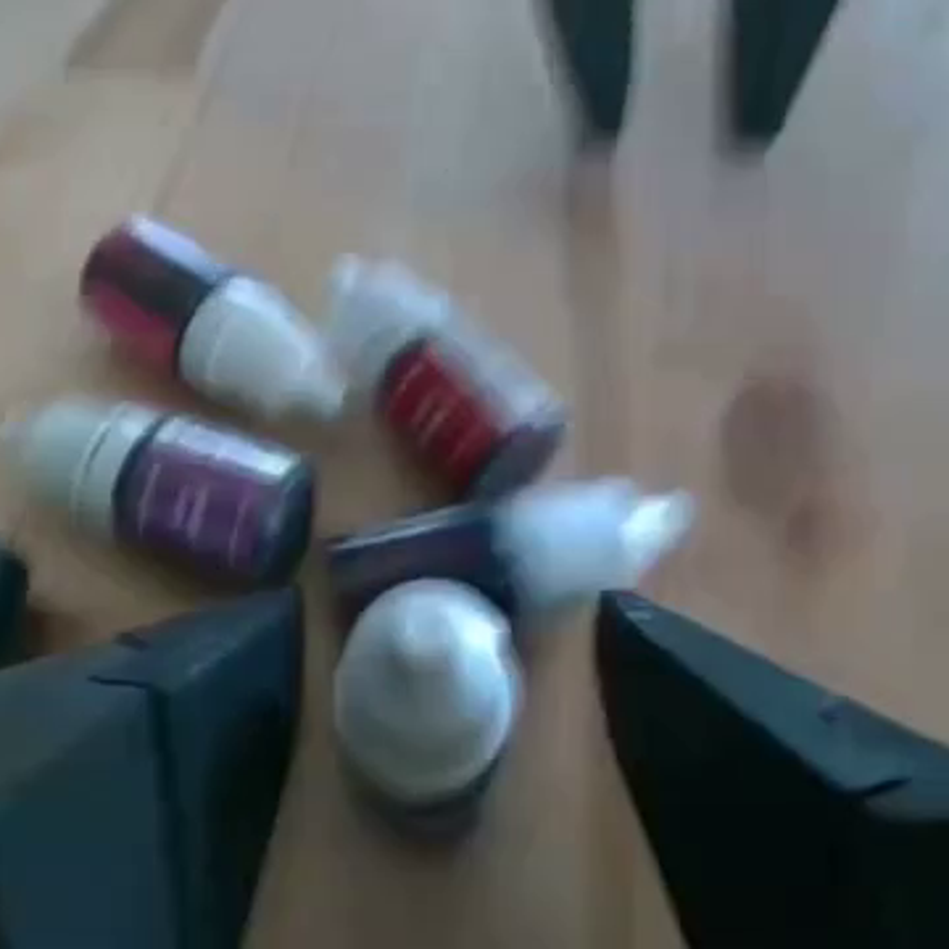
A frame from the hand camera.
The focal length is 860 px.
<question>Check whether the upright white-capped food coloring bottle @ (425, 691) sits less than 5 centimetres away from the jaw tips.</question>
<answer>Yes.</answer>
